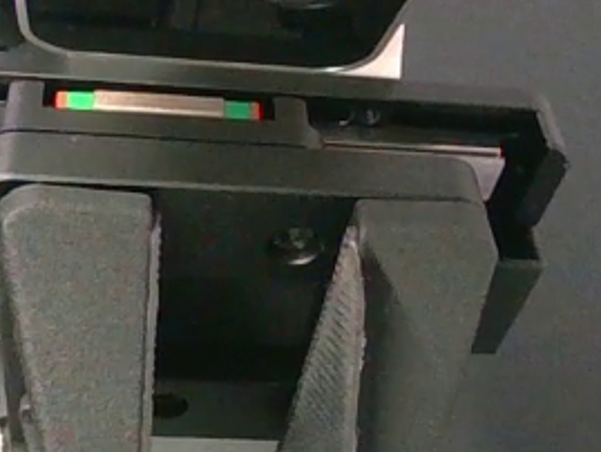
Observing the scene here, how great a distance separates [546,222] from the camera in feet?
1.80

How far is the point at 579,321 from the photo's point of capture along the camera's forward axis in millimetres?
514

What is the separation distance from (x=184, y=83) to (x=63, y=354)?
1.72 inches

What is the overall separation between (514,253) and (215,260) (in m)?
0.05

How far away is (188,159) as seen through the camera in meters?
0.13

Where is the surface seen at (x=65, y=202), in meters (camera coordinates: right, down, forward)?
(-0.029, -0.003, 0.119)

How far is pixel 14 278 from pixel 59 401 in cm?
1.6

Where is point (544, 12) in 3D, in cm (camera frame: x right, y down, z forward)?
(15.7, -13.9, 63.8)

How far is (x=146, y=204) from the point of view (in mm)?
122

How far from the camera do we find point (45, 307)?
115mm

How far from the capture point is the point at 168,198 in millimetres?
126

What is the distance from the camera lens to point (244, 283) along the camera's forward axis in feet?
0.47

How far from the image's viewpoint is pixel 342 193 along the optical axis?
12.9 cm

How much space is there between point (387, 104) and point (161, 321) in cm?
4.8

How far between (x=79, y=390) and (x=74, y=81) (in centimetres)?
4.5

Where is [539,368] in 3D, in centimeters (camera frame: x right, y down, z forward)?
(11.9, 7.1, 49.9)

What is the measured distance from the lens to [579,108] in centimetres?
59.4
